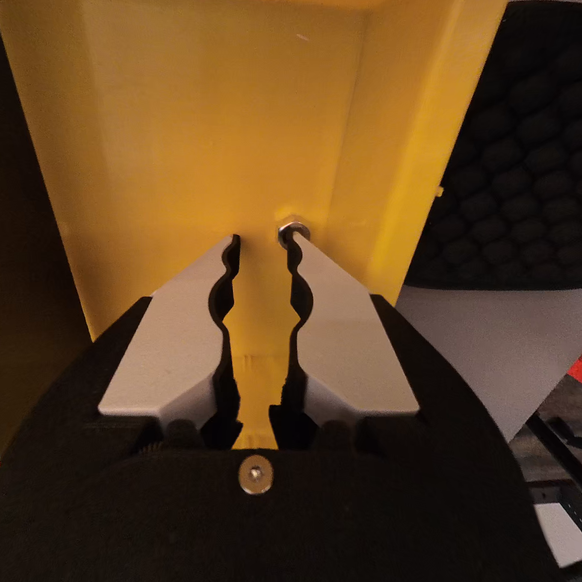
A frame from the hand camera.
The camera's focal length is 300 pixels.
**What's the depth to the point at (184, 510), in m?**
0.048

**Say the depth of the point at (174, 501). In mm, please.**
49

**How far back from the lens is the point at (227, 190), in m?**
0.136

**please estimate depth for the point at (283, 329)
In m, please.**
0.194

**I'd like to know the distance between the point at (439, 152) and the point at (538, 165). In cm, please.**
8.0

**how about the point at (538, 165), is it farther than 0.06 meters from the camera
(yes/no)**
Yes

